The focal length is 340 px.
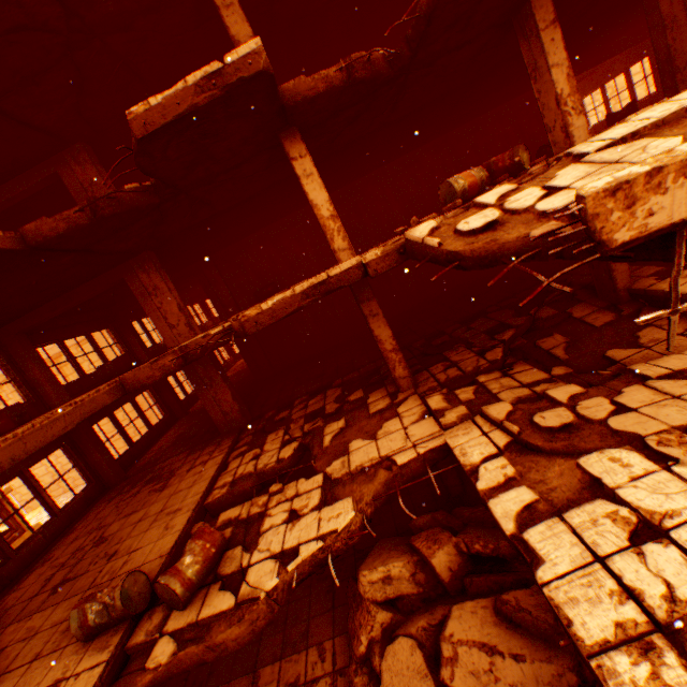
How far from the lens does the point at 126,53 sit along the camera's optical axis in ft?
22.8

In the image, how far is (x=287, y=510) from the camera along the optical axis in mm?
5613

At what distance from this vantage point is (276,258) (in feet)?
47.2

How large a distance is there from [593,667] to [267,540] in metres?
4.04

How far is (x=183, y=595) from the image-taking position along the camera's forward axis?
4.53 metres

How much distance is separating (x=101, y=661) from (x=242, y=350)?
11.6m

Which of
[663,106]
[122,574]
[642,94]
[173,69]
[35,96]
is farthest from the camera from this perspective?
[642,94]

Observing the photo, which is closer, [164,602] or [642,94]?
[164,602]

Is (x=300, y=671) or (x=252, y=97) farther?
(x=300, y=671)

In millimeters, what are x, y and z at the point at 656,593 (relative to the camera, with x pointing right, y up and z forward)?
(2316, -1848, 2543)

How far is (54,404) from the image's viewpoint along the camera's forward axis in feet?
33.7

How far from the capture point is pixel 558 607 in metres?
2.76

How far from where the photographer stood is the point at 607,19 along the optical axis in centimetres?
930

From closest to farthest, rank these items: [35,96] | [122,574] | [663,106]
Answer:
[663,106] < [122,574] < [35,96]

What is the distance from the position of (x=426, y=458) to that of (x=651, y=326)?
4.99 metres

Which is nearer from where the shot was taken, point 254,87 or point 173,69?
point 254,87

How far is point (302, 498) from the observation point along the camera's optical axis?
5723 millimetres

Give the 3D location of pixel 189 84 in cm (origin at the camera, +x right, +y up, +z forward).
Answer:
(-201, 339, 449)

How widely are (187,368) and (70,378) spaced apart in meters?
48.1

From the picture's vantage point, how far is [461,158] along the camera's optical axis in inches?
542

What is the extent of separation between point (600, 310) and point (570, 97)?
14.0 ft

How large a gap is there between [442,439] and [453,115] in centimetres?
1087

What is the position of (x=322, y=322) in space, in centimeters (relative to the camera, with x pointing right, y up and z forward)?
(-92, 92, 1504)
